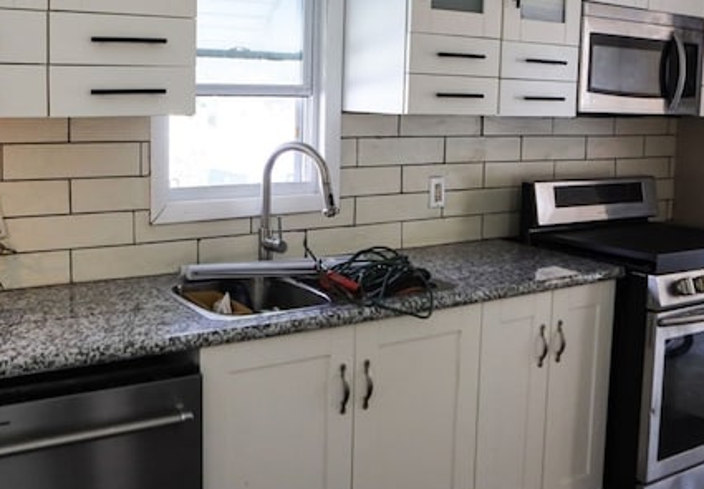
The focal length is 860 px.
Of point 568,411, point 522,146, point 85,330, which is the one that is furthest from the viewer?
point 522,146

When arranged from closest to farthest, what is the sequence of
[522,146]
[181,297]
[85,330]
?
[85,330] → [181,297] → [522,146]

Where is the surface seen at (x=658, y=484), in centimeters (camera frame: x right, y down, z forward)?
(102, 80, 291)

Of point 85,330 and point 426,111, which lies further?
point 426,111

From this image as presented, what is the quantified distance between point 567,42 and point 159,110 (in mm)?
1522

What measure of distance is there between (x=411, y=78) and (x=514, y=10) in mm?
475

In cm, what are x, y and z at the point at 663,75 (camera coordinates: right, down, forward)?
(118, -64, 325)

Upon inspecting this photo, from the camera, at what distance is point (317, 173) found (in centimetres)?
285

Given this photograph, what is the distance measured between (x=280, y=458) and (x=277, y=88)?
3.93ft

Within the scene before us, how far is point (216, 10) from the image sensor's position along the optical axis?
259cm

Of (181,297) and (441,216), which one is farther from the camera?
(441,216)

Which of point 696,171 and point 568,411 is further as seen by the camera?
point 696,171

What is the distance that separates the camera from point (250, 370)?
2057 mm

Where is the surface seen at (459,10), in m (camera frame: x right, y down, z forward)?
(0.34, -0.73, 2.67)

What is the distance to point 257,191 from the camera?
2.74 metres

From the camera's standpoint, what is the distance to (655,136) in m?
3.83

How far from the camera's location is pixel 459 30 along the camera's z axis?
267 centimetres

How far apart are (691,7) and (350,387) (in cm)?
212

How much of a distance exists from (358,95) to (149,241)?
82 centimetres

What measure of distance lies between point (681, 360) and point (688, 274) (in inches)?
11.3

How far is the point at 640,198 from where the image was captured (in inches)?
141

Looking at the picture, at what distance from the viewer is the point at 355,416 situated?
2.28 m

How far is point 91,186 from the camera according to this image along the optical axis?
2381 millimetres
